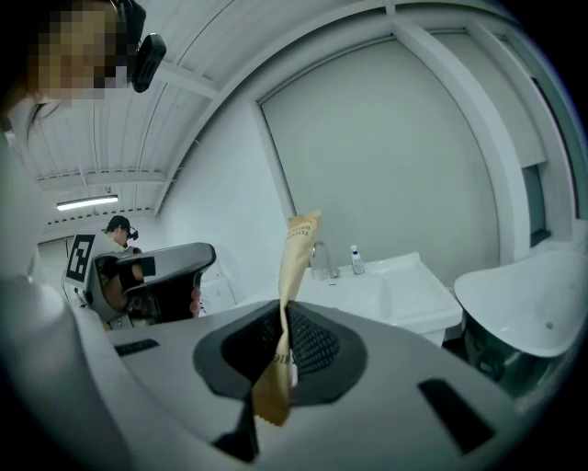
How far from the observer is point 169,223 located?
92.63 inches

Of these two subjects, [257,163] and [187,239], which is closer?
[257,163]

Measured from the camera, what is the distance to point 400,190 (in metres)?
0.714

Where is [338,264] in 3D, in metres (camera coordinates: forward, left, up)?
(0.987, -0.346, -0.222)

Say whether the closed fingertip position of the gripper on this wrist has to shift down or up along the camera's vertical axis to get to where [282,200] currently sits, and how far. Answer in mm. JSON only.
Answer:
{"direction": "up", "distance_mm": 306}

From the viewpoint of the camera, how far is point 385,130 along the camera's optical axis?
67.5 cm

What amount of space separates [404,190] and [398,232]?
263 mm

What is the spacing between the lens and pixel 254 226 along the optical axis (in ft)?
3.693

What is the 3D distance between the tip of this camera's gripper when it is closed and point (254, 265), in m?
1.174

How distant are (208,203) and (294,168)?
107.1cm

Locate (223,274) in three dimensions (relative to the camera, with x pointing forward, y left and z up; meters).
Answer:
(1.483, 0.788, -0.464)

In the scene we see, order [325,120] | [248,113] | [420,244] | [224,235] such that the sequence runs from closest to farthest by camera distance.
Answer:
[420,244] → [325,120] → [248,113] → [224,235]

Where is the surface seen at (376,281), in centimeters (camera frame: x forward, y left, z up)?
(62.2, -42.8, -23.6)

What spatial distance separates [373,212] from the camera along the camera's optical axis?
2.688 ft

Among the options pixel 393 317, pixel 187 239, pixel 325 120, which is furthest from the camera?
pixel 187 239

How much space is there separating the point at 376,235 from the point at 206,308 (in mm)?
1769

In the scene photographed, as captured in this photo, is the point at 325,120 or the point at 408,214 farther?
the point at 325,120

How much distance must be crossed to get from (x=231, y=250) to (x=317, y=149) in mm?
1208

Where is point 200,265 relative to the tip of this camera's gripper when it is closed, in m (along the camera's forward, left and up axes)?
(0.031, 0.095, 0.018)

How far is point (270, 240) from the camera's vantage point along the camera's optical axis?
106.5cm

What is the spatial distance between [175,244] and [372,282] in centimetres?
320.0

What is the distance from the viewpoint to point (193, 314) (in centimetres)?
14.7

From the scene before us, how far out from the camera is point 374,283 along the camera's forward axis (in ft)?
1.992

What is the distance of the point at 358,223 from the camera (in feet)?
2.873

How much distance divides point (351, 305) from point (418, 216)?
0.694 meters

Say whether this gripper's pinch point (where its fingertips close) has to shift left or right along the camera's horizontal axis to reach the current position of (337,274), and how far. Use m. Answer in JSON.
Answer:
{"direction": "right", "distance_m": 0.274}

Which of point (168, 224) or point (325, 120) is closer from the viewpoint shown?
point (325, 120)
